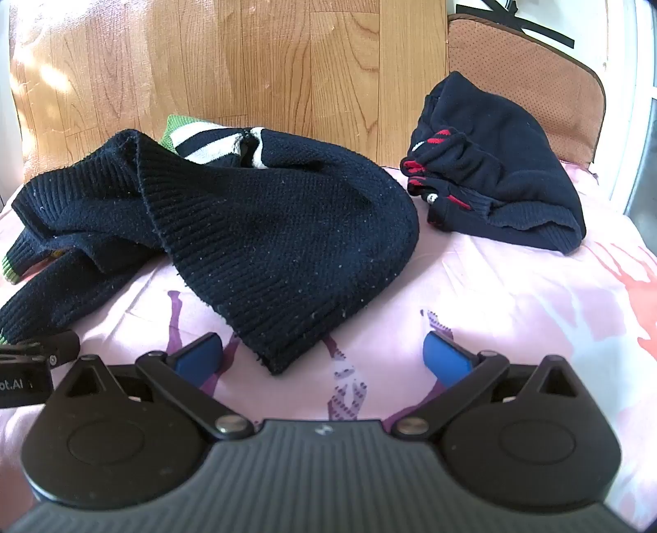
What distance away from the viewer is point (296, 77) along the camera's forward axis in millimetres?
355

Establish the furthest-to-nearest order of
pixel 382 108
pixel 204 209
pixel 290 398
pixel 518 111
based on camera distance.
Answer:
pixel 382 108 → pixel 518 111 → pixel 204 209 → pixel 290 398

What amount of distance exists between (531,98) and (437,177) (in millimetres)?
287

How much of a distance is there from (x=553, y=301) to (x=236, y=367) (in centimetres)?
22.6

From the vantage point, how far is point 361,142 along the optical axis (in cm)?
40.5

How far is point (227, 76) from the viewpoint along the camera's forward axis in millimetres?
348

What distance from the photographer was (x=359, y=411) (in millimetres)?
134

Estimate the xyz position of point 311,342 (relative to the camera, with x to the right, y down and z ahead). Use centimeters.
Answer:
(-0.9, 3.8, 16.1)

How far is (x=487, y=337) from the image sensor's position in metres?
0.17

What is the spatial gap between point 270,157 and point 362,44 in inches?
8.72

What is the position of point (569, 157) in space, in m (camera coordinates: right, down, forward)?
(0.430, -0.204, 0.395)

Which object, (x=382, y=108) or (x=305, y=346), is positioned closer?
(x=305, y=346)

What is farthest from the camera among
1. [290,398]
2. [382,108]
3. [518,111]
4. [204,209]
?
[382,108]

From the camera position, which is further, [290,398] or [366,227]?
[366,227]

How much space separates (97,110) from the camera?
0.35 m

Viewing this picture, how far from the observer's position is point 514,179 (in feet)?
0.80

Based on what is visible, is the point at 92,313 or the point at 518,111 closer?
the point at 92,313

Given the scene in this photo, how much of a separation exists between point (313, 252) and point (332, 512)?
0.606ft

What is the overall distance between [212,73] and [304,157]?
0.23 meters

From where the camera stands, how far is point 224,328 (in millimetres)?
168

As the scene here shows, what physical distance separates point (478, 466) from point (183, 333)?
16.3 centimetres

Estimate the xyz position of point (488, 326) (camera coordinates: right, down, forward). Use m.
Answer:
(0.102, 0.035, 0.174)

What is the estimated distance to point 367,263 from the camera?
201 mm
